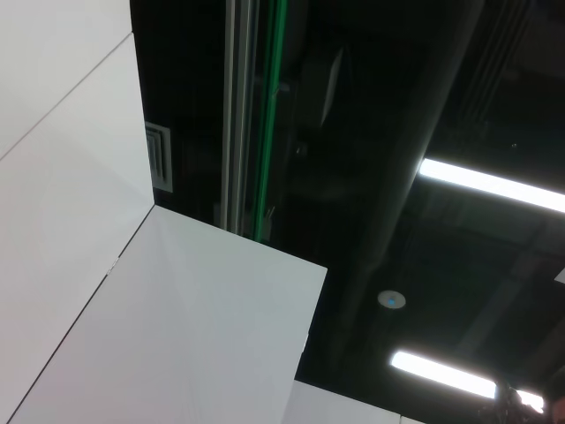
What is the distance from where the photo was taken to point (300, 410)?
1496 millimetres

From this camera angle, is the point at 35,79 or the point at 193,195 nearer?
the point at 35,79

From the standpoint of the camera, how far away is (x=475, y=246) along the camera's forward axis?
3208mm

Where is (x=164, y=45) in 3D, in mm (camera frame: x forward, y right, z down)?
(2616, -541, -818)

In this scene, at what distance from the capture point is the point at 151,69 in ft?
8.95

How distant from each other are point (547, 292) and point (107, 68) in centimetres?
318.3

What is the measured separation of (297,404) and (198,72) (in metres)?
1.73

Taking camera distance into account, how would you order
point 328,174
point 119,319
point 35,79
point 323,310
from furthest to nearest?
point 323,310 → point 328,174 → point 119,319 → point 35,79

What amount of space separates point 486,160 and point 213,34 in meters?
1.50

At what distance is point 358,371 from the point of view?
423.1 cm

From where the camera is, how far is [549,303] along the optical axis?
10.942 feet

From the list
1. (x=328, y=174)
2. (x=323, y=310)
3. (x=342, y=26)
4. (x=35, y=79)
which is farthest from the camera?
(x=323, y=310)

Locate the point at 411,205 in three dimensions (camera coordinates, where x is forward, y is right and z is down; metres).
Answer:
(3.137, 0.787, -0.054)

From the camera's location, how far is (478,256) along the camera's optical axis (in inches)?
128.04

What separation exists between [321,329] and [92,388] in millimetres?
3281

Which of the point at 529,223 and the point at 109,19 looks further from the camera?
the point at 529,223

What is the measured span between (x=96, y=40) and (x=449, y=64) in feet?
6.36

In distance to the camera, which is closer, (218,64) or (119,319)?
(119,319)

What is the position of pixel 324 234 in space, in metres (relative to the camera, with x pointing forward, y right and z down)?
(3.265, 0.291, 0.121)

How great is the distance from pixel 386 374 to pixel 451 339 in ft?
1.96

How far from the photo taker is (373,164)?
2.83 metres

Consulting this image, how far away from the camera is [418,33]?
2341 millimetres

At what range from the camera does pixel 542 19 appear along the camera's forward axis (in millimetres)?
2237
